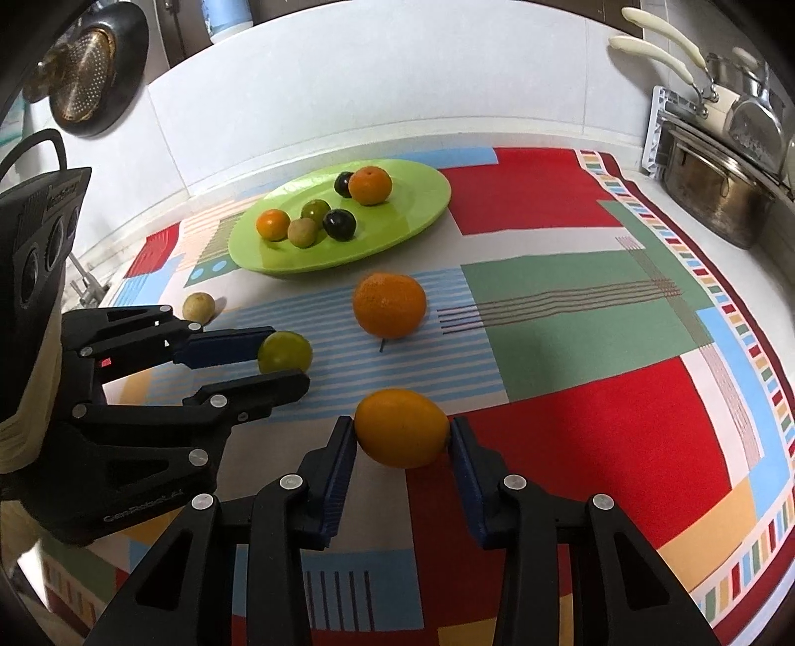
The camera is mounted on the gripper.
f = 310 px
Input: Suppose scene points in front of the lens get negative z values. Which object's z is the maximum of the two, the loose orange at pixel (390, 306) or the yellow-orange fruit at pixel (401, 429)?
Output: the yellow-orange fruit
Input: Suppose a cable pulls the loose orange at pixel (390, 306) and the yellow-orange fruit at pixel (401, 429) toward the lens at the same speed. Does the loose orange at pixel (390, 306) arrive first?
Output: no
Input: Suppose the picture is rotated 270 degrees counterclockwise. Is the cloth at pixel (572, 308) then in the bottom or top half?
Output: bottom
